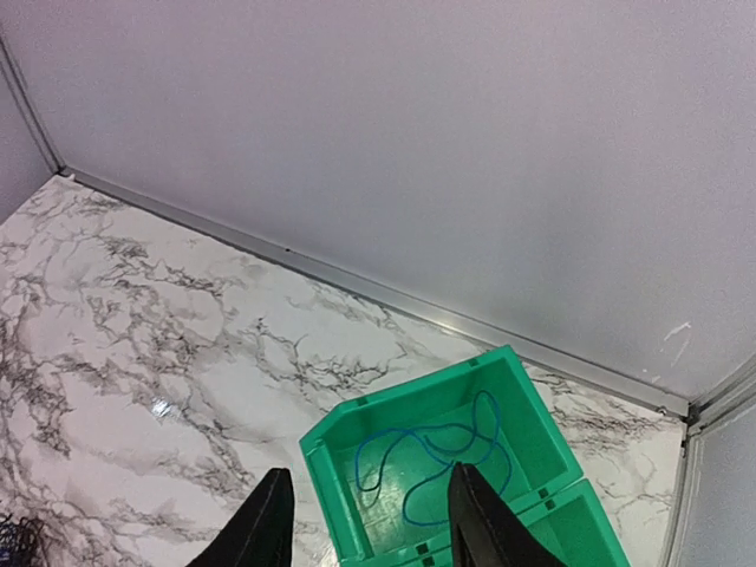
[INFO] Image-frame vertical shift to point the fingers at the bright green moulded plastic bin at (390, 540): down
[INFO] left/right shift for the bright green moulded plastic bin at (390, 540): right: 0.7 inches
